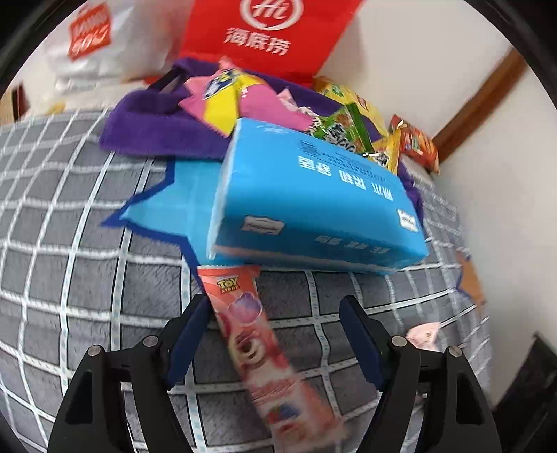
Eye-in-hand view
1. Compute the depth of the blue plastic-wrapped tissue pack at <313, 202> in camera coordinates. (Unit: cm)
The depth is 10.7 centimeters.
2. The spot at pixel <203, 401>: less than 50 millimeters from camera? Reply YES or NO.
NO.
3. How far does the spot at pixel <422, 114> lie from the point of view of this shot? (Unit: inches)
It's roughly 16.0 inches from the lens.
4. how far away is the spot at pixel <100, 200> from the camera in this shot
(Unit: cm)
Maybe 11.6 centimeters.
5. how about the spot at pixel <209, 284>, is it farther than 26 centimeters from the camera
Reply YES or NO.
NO.
